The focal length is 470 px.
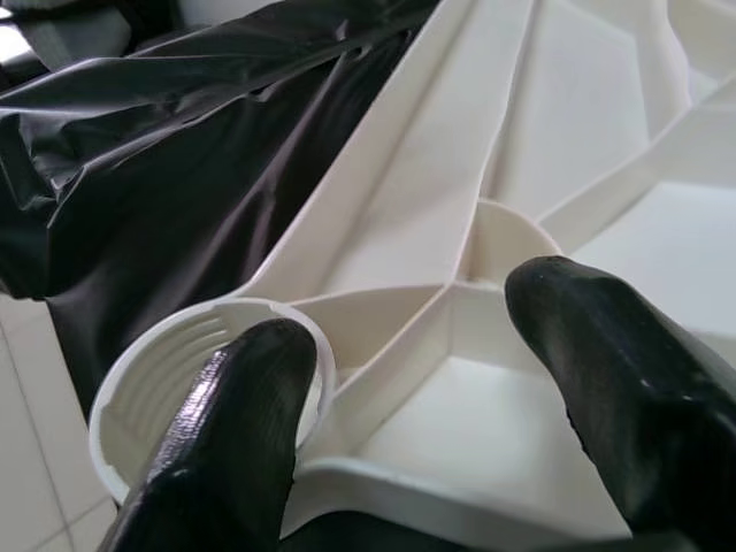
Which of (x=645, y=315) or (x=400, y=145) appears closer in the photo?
(x=645, y=315)

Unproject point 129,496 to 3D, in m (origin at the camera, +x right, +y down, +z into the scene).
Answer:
(-0.031, 0.029, 0.060)

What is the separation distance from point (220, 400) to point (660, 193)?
16.5 centimetres

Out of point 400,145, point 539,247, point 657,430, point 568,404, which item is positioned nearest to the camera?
point 657,430

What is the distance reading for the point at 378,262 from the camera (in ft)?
0.51

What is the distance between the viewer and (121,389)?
9.6 cm

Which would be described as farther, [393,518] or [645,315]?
[393,518]

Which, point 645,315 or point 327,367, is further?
point 327,367

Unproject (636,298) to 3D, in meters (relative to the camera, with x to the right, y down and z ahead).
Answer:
(0.042, 0.004, 0.072)

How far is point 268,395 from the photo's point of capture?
0.08 metres

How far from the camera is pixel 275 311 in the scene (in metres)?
0.11

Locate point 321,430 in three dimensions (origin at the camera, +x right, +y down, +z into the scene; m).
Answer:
(-0.010, 0.034, 0.100)

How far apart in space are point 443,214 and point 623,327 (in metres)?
0.11

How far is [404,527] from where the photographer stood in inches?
3.85

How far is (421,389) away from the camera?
126mm

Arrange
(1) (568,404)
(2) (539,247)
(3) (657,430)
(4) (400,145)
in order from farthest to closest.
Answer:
1. (4) (400,145)
2. (2) (539,247)
3. (1) (568,404)
4. (3) (657,430)

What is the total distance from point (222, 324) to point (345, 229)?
0.07 metres

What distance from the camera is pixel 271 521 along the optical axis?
7.2 centimetres

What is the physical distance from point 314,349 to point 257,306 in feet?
0.07

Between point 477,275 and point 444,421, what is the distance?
5.3 centimetres

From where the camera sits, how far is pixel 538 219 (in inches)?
6.11

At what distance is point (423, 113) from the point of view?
209 mm

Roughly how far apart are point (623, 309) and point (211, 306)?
86 millimetres
